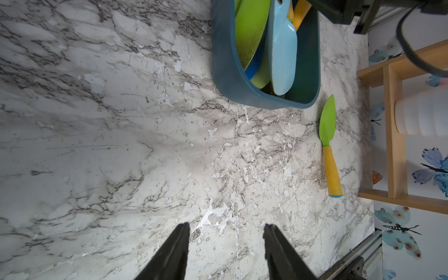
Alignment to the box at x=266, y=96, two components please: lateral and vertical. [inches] right by 1.7 in / up by 2.1 in
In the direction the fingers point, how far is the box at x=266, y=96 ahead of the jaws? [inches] roughly 4.4 in
